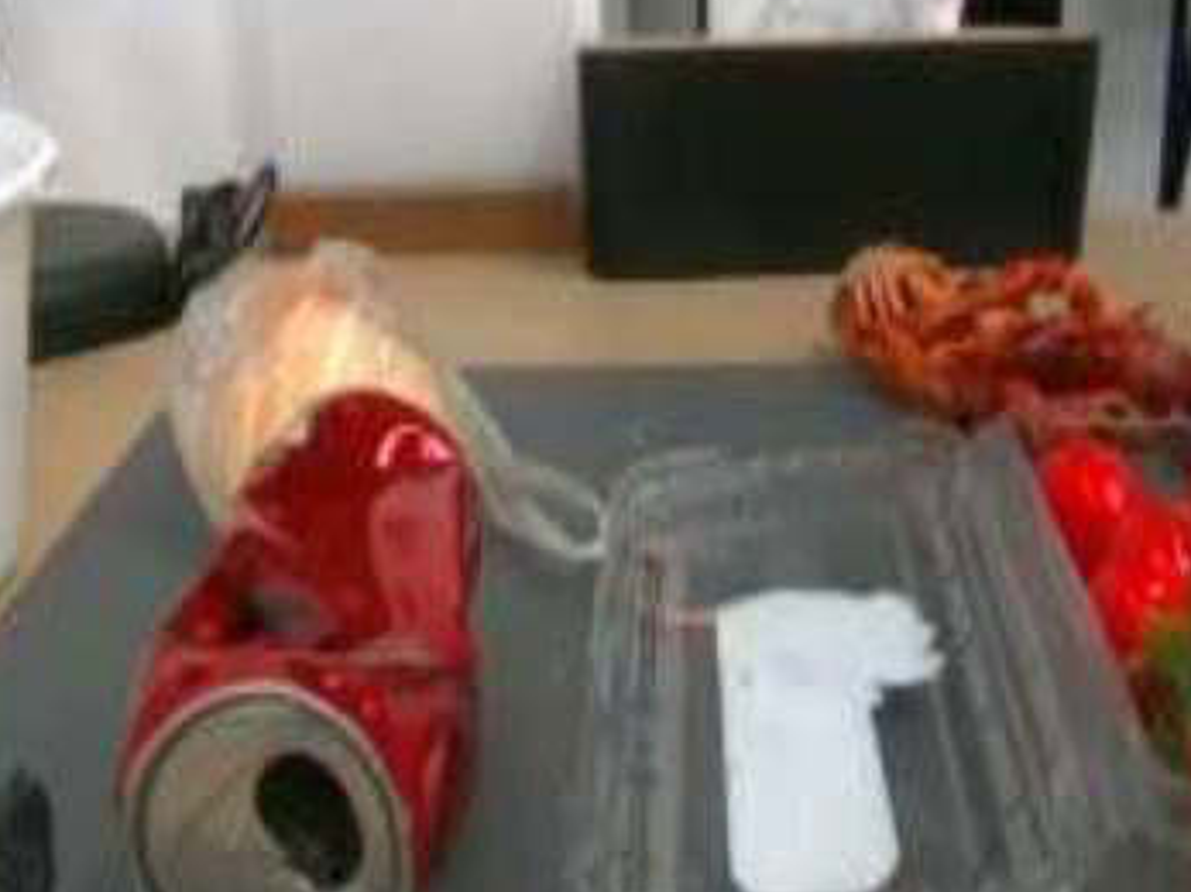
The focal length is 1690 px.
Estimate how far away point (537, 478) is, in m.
0.527
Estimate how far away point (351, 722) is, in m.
0.293
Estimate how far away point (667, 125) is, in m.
0.756
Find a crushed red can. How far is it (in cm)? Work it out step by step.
Pixel: (303, 735)
Edge pixels: (144, 662), (474, 744)
Span in the image = sqrt((474 - 144)^2 + (744 - 662)^2) = 340 px
Physical span: about 6.4 cm
Distance from the camera = focal length * physical span / span in the image = 1690 * 6.4 / 340 = 31.8 cm
